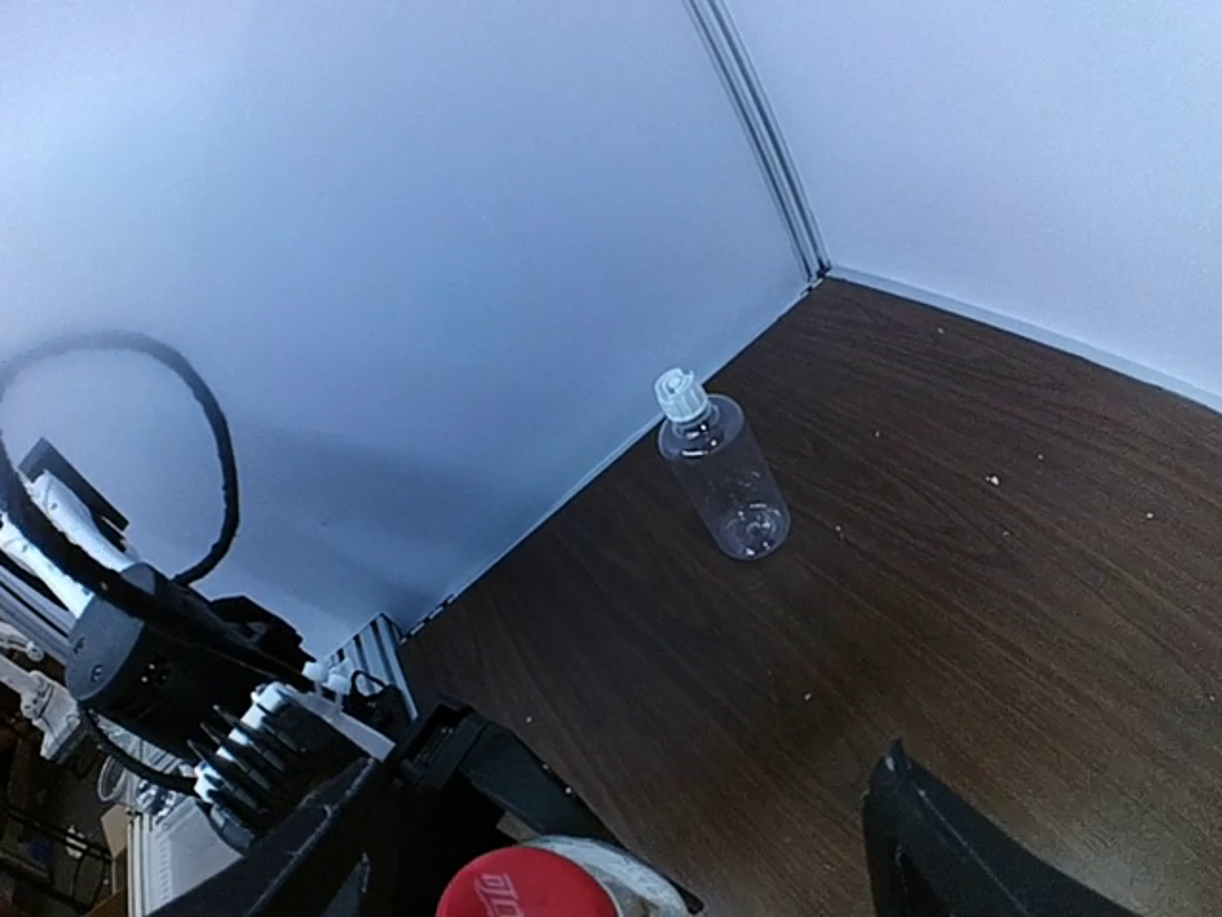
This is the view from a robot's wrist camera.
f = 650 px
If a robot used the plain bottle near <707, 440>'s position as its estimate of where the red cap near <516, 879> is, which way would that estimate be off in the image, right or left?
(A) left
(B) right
B

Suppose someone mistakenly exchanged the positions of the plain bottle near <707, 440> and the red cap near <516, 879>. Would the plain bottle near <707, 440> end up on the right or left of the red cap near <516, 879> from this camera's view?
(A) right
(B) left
B

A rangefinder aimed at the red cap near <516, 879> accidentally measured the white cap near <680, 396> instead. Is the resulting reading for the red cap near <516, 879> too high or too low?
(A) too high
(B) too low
A

